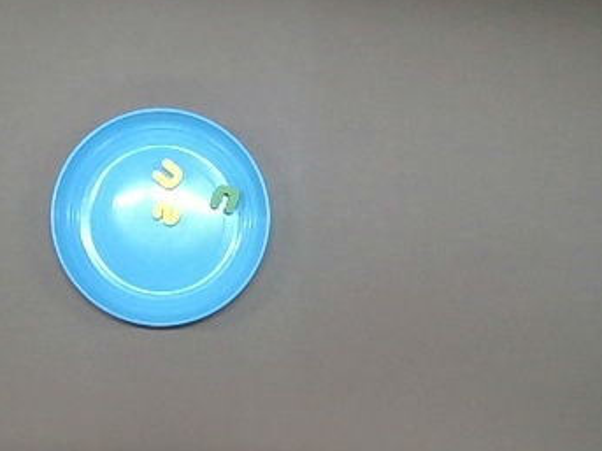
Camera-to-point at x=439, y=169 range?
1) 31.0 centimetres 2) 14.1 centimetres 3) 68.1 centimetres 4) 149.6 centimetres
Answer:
3
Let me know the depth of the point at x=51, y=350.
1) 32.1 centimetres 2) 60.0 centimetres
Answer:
2
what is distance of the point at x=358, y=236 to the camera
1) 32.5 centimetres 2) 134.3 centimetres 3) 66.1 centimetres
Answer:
3
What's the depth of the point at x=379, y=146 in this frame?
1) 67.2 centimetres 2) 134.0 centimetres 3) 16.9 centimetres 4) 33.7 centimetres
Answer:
1
